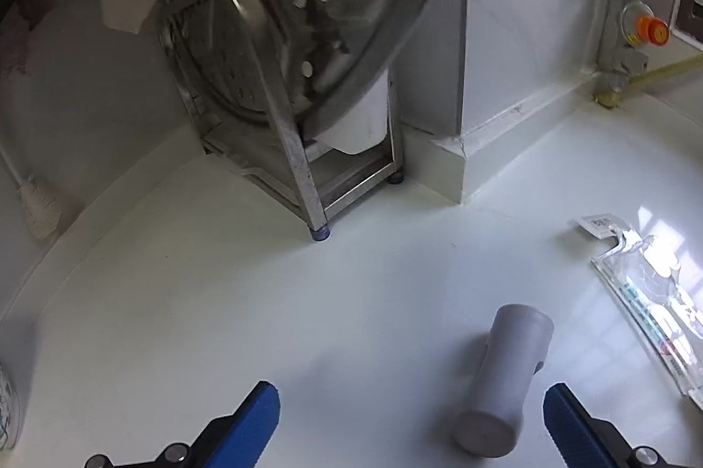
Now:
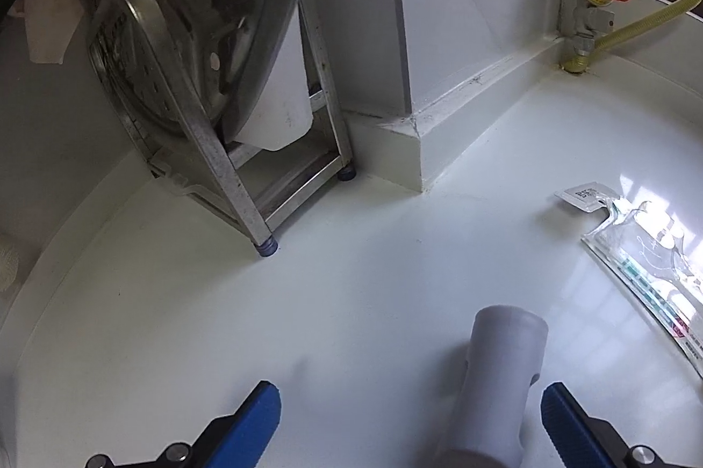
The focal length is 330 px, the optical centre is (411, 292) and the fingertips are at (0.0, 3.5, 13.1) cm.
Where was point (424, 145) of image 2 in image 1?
[468, 164]
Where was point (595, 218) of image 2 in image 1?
[605, 244]
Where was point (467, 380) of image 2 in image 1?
[486, 359]
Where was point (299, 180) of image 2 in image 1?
[356, 178]
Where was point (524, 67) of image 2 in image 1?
[562, 99]
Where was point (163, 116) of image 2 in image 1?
[235, 101]
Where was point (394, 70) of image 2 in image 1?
[450, 93]
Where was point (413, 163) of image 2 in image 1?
[456, 178]
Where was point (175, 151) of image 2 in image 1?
[237, 133]
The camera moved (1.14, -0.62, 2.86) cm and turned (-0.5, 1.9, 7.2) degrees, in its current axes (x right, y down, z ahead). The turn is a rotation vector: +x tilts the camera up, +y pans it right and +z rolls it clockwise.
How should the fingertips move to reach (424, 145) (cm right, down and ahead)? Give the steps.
In image 1: (468, 164)
Lens distortion: too large to triangulate
Depth by eye ≈ 16.2 cm
Right of the camera ≈ 0.7 cm
Down from the camera ≈ -7.8 cm
Offset = (right, down, depth) − fingertips = (0.7, -7.8, 16.2) − (0.0, 3.5, 13.1) = (0.7, -11.3, 3.1) cm
If I closed now, would that point be between the fingertips? no
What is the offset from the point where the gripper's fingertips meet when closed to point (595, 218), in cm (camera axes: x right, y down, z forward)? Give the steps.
In image 1: (605, 244)
Lens distortion: too large to triangulate
Depth by eye ≈ 17.1 cm
Right of the camera ≈ 10.9 cm
Down from the camera ≈ -4.4 cm
Offset = (right, down, depth) − fingertips = (10.9, -4.4, 17.1) − (0.0, 3.5, 13.1) = (10.9, -7.9, 4.0) cm
If I closed now, would that point be between the fingertips? no
